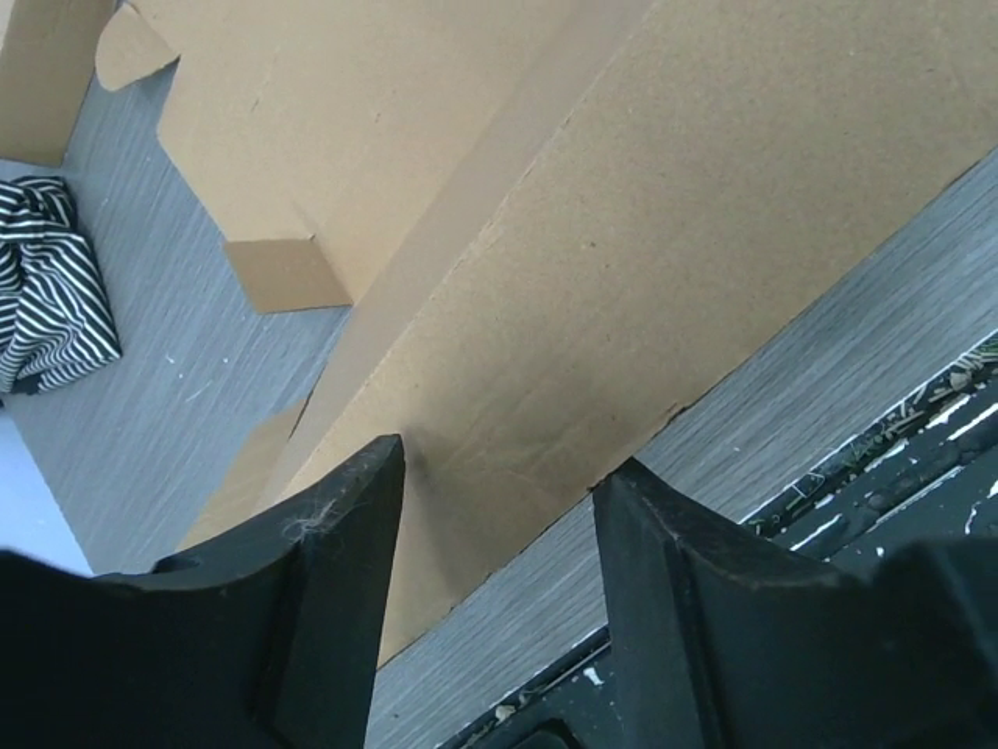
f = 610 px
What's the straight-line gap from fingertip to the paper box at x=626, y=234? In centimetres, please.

About 6.0 cm

